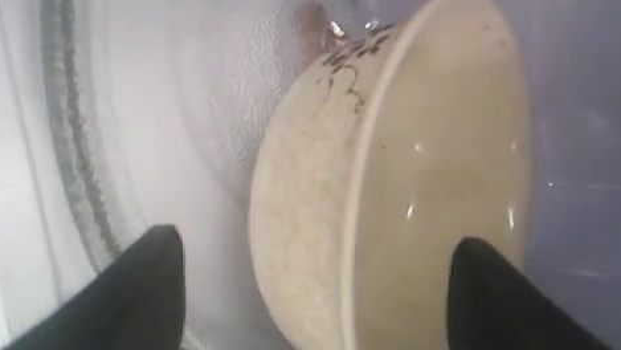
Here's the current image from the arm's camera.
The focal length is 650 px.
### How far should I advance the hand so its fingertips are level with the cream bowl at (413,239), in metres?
0.090 metres.

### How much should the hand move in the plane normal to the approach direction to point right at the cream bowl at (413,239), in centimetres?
Shift 2.9 centimetres to the right and 3.9 centimetres down.

